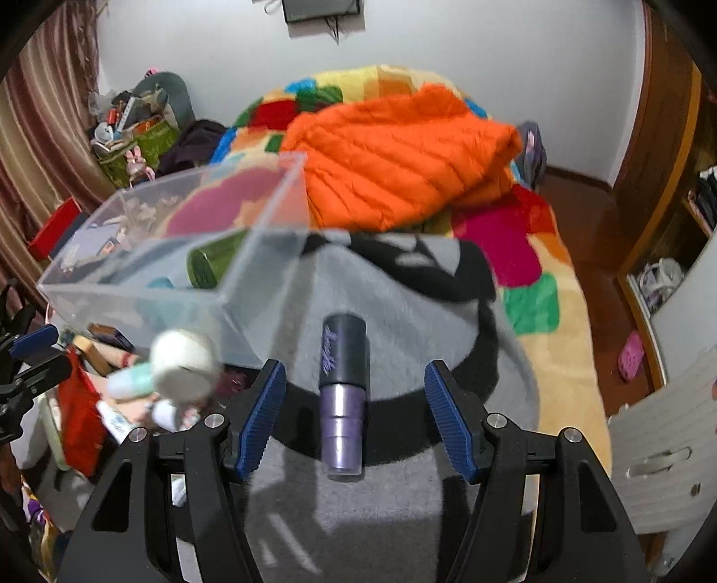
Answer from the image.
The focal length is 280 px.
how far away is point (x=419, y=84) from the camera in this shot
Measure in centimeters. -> about 60.6 centimeters
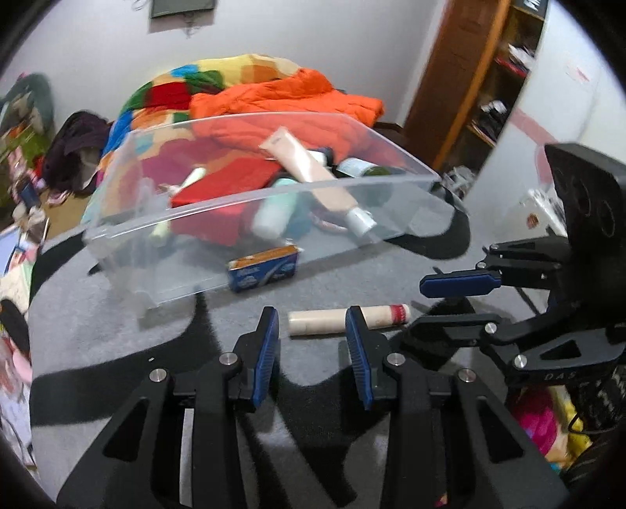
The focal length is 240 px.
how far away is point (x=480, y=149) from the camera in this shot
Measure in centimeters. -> about 119.1 centimeters
